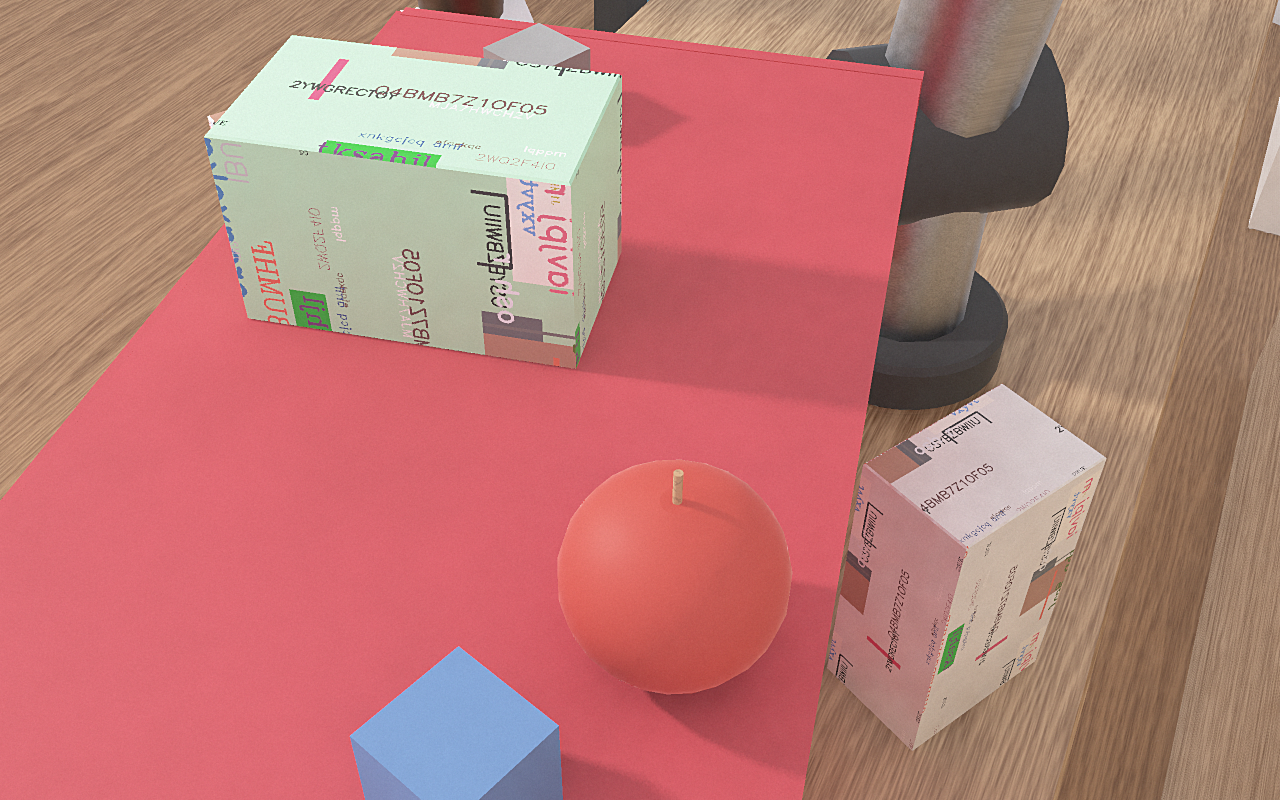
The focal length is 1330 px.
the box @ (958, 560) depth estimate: 555 mm
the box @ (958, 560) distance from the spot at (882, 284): 134 mm
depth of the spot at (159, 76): 2702 mm
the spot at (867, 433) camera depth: 814 mm
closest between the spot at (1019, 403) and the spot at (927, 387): The spot at (1019, 403)
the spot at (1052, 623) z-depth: 708 mm
